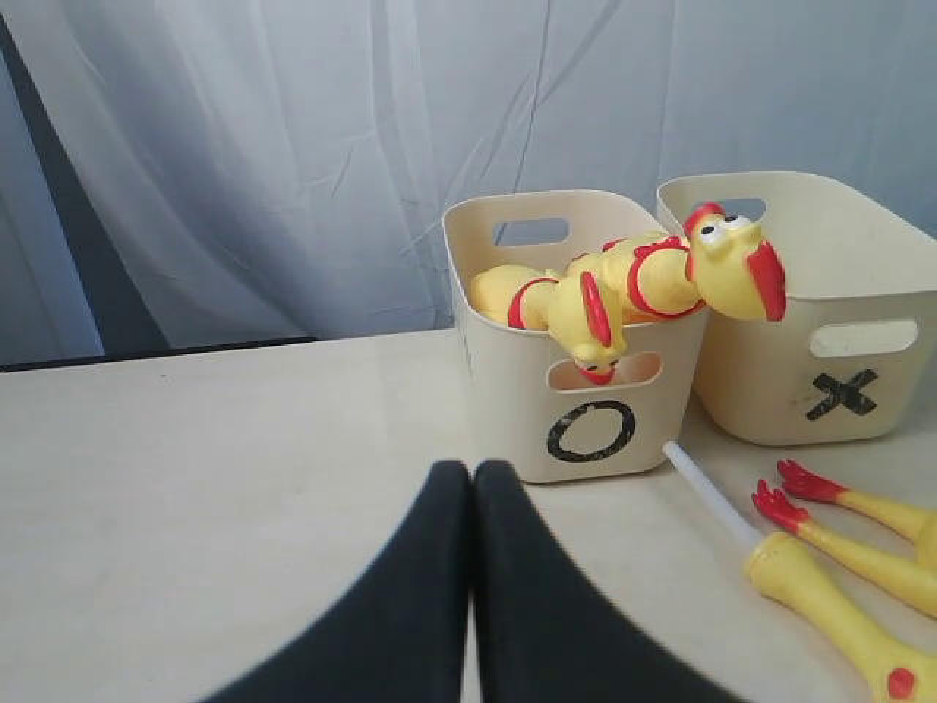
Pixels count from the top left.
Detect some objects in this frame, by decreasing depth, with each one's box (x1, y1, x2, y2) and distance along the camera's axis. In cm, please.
beige plastic bin: [657, 171, 937, 447]; 53.2 cm
beige plastic bin: [442, 190, 707, 483]; 49.9 cm
yellow rubber chicken: [470, 265, 627, 385]; 35.5 cm
yellow rubber chicken: [567, 202, 786, 324]; 31.0 cm

